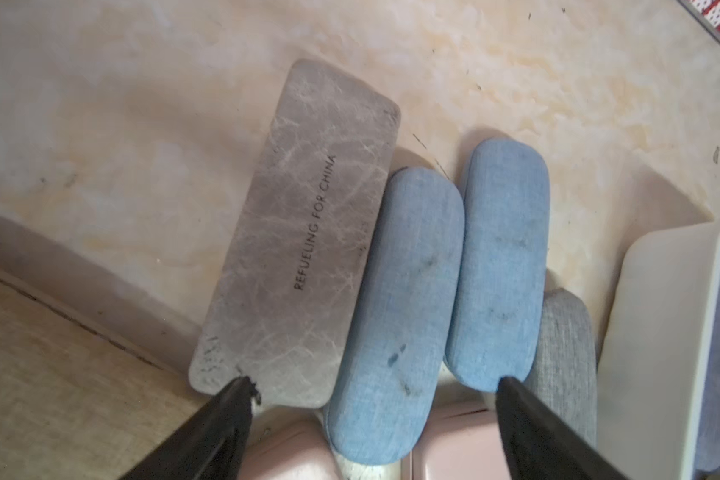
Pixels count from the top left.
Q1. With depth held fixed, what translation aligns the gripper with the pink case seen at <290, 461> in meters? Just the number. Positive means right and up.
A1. (-0.038, -0.062)

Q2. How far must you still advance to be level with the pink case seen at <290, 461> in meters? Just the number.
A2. 0.012

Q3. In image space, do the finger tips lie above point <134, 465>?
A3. yes

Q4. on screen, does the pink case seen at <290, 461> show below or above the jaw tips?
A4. below

